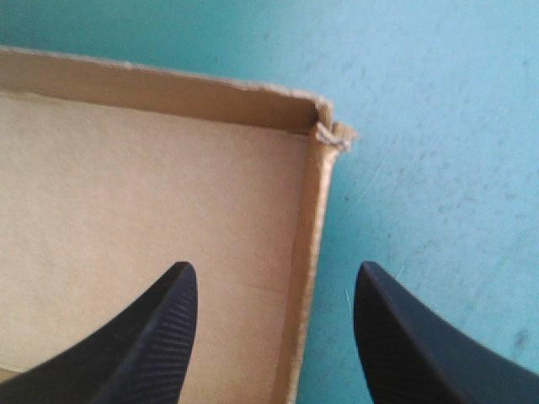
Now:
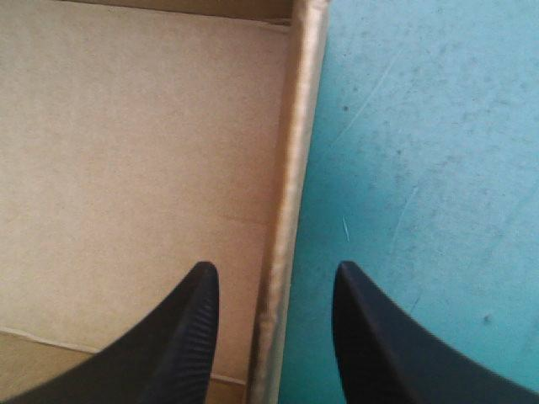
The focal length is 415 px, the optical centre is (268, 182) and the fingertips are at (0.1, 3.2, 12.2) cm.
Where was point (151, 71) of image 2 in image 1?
[193, 165]
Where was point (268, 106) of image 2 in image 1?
[286, 195]
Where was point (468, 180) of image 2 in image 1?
[445, 261]
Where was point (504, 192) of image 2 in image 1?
[473, 271]
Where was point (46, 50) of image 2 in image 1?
[110, 145]
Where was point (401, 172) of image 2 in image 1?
[391, 252]
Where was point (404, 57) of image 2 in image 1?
[392, 160]
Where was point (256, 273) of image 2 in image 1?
[274, 334]
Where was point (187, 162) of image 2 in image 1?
[219, 238]
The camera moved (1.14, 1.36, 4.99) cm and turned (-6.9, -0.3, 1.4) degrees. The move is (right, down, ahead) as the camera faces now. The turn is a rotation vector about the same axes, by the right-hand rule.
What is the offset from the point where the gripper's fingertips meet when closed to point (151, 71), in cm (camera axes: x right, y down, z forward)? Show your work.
Match in image 1: (193, 165)
Lens distortion: small
Without the rotation = (193, 165) rotated by (6.9, 0.3, -1.4) degrees = (193, 116)
Shift in y = 116 - 71 = 45 px
Pixels from centre = 116 - 182 = -66 px
Depth = (focal length * move down - pixels from centre * move ahead) / shift = (415 * 1.36 - (-66) * 4.99) / 45 = (564.4 - (-329.34)) / 45 = 893.74 / 45 = 19.9 cm
Right of the camera = (x - centre x) * depth / focal length = (151 - 268) * 19.9 / 415 = -5.6 cm
Down from the camera = (y - centre y) * depth / focal length = (71 - 182) * 19.9 / 415 = -5.3 cm
From the fingertips = (right, down, depth) - fingertips = (-5.6, -5.3, 19.9) - (0.1, 3.2, 12.2) = (-5.7, -8.5, 7.7) cm
Between the fingers? no
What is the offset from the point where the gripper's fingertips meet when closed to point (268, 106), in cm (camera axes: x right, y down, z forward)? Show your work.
Match in image 1: (286, 195)
Lens distortion: small
Without the rotation = (286, 195) rotated by (6.9, 0.3, -1.4) degrees = (288, 144)
Shift in y = 144 - 106 = 38 px
Pixels from centre = 144 - 182 = -38 px
Depth = (focal length * move down - pixels from centre * move ahead) / shift = (415 * 1.36 - (-38) * 4.99) / 38 = (564.4 - (-189.62)) / 38 = 754.02 / 38 = 19.8 cm
Right of the camera = (x - centre x) * depth / focal length = (268 - 268) * 19.8 / 415 = 0.0 cm
Down from the camera = (y - centre y) * depth / focal length = (106 - 182) * 19.8 / 415 = -3.6 cm
From the fingertips = (right, down, depth) - fingertips = (0.0, -3.6, 19.8) - (0.1, 3.2, 12.2) = (-0.1, -6.8, 7.6) cm
Between the fingers? no
